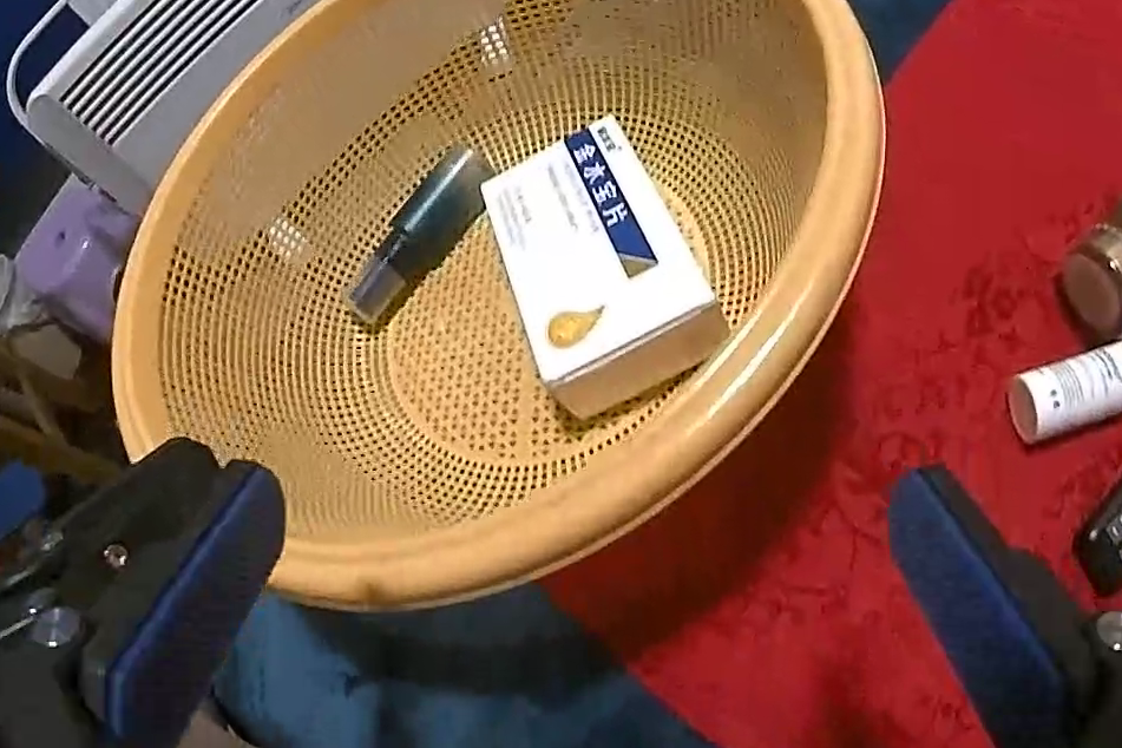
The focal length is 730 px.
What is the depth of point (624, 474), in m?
0.137
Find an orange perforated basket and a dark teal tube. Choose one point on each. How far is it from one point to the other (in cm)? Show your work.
Orange perforated basket: at (834, 281), depth: about 14.7 cm
Dark teal tube: at (415, 233), depth: about 31.4 cm
Offset across the image: about 12.7 cm
Depth offset = 31.4 - 14.7 = 16.7 cm
Straight-line distance = sqrt(offset across the image^2 + depth offset^2) = sqrt(12.7^2 + 16.7^2) = 21.0 cm
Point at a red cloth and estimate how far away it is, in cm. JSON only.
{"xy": [825, 645], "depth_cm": 19.7}
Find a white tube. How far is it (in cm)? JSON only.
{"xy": [1113, 375], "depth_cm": 19.4}
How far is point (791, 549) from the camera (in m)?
0.217
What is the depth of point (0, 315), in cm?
103.9
